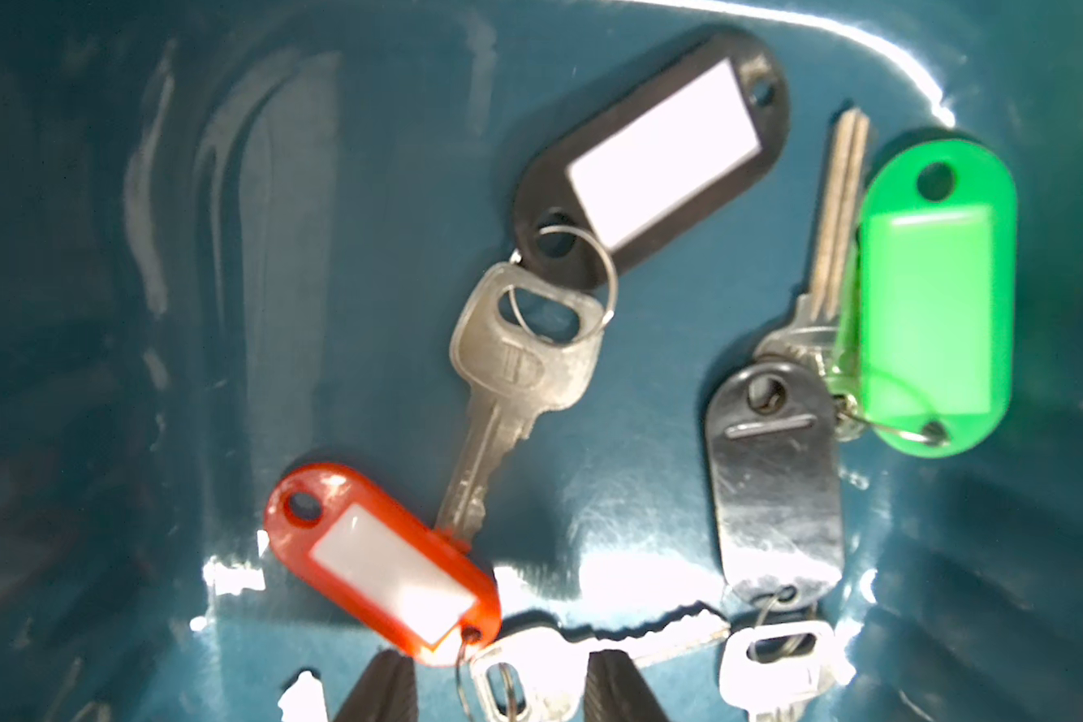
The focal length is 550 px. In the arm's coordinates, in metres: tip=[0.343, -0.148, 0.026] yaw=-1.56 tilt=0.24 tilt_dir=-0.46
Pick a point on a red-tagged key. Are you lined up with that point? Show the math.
Red-tagged key: pixel (364, 552)
Going straight down, the gripper lands at: (493, 633)
Error right in the image: about -0.024 m
Error up in the image: about 0.018 m
Image right, in the arm's axes = (cos(yaw), sin(yaw)) = (cos(-1.56), sin(-1.56)) = (0.011, -1.000)
Image up, in the arm's axes = (-sin(yaw), cos(yaw)) = (1.000, 0.011)
Move = error right * image right + error up * image up = -0.024 * (0.011, -1.000) + 0.018 * (1.000, 0.011) = (0.018, 0.024) m
New position = tip + move = (0.343, -0.148) + (0.018, 0.024) = (0.361, -0.124) m
Distance to move = sqrt(0.018^2 + 0.024^2) = 0.030 m
Lined up (within 0.02 m)? 0.030 >= 0.02, so no
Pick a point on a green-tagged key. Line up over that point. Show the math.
Green-tagged key: pixel (938, 218)
Going straight down, the gripper lands at: (493, 633)
Error right in the image: about 0.073 m
Error up in the image: about 0.072 m
Image right, in the arm's axes = (cos(yaw), sin(yaw)) = (cos(-1.56), sin(-1.56)) = (0.011, -1.000)
Image up, in the arm's axes = (-sin(yaw), cos(yaw)) = (1.000, 0.011)
Move = error right * image right + error up * image up = 0.073 * (0.011, -1.000) + 0.072 * (1.000, 0.011) = (0.073, -0.072) m
New position = tip + move = (0.343, -0.148) + (0.073, -0.072) = (0.416, -0.220) m
Distance to move = sqrt(0.073^2 + (-0.072)^2) = 0.103 m
Lined up already (within 0.02 m)? 0.103 >= 0.02, so no
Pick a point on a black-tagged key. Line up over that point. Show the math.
Black-tagged key: pixel (635, 177)
Going straight down, the gripper lands at: (493, 633)
Error right in the image: about 0.022 m
Error up in the image: about 0.078 m
Image right, in the arm's axes = (cos(yaw), sin(yaw)) = (cos(-1.56), sin(-1.56)) = (0.011, -1.000)
Image up, in the arm's axes = (-sin(yaw), cos(yaw)) = (1.000, 0.011)
Move = error right * image right + error up * image up = 0.022 * (0.011, -1.000) + 0.078 * (1.000, 0.011) = (0.078, -0.021) m
New position = tip + move = (0.343, -0.148) + (0.078, -0.021) = (0.421, -0.169) m
Distance to move = sqrt(0.078^2 + (-0.021)^2) = 0.081 m
Lined up already (within 0.02 m)? 0.081 >= 0.02, so no
